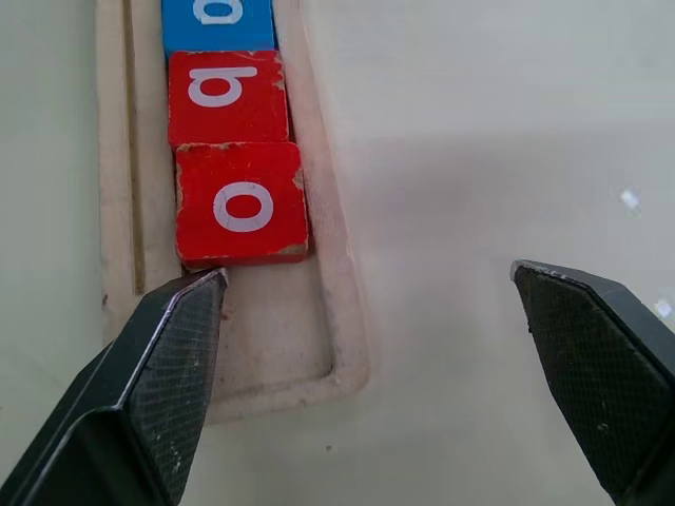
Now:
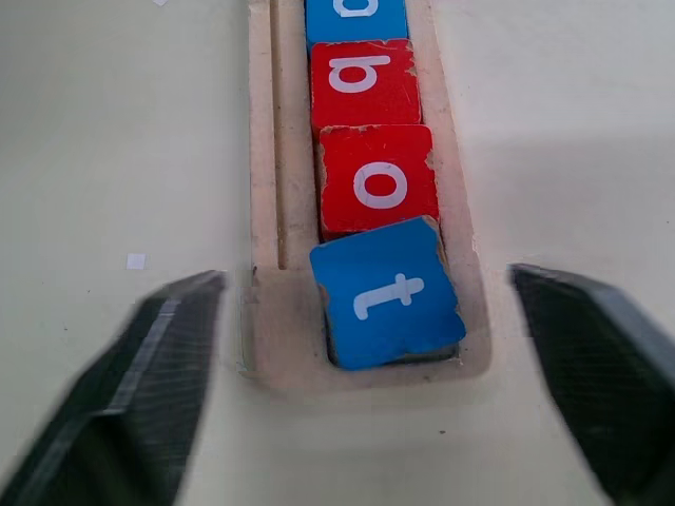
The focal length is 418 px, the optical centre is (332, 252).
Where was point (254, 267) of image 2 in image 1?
[105, 295]
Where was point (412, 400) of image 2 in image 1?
[289, 426]
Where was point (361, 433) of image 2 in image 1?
[233, 472]
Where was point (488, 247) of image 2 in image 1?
[362, 255]
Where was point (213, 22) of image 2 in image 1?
[59, 26]
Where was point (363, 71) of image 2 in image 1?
[227, 83]
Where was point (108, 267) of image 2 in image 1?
out of view
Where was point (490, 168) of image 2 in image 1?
[362, 175]
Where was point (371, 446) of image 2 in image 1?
[245, 485]
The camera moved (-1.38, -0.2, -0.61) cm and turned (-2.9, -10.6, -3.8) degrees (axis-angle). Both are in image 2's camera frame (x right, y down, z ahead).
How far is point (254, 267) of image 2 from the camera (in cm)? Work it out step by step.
In image 1: (105, 295)
Lens distortion: small
With the camera's turn undone = (105, 295) rotated by (2.9, 10.6, 3.8) degrees = (196, 260)
Disparity in x = 196 − 254 = -58 px
Pixels from centre = 196 − 332 = -136 px
Depth = (focal length × move right − pixels from centre × move ahead) ÷ disparity = (418 × (-1.38) − (-136) × (-0.61)) ÷ (-58) = (-576.84 − 82.96) ÷ (-58) = -659.8 ÷ (-58) = 11.4 cm
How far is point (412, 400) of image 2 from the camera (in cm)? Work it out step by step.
In image 1: (289, 426)
Lens distortion: small
With the camera's turn undone = (289, 426) rotated by (2.9, 10.6, 3.8) degrees = (356, 400)
Disparity in x = 356 − 412 = -56 px
Pixels from centre = 356 − 332 = 24 px
Depth = (focal length × move right − pixels from centre × move ahead) ÷ disparity = (418 × (-1.38) − 24 × (-0.61)) ÷ (-56) = (-576.84 − (-14.64)) ÷ (-56) = -562.2 ÷ (-56) = 10.0 cm
